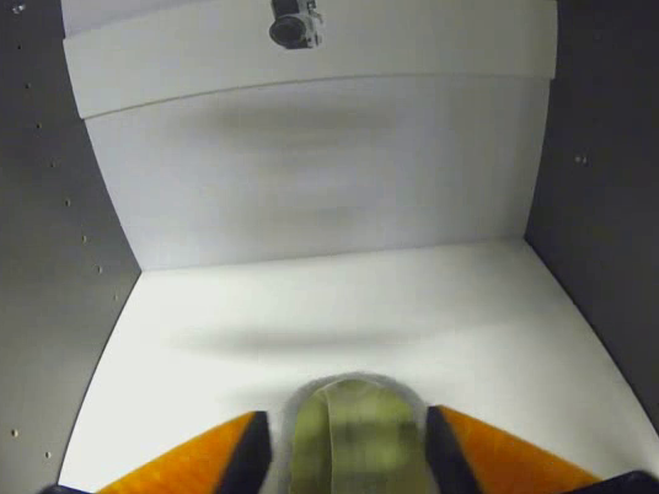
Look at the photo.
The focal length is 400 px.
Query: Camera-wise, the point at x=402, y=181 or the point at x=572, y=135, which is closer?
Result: point at x=572, y=135
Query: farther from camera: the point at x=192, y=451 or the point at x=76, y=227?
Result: point at x=76, y=227
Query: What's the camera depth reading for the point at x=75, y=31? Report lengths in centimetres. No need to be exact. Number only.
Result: 19
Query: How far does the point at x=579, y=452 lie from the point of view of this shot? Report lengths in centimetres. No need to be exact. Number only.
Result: 15
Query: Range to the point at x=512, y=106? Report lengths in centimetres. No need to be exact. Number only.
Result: 24
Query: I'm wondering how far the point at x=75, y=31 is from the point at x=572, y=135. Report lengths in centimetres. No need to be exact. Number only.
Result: 34
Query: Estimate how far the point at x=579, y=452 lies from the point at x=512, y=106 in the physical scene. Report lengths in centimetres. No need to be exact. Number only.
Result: 25
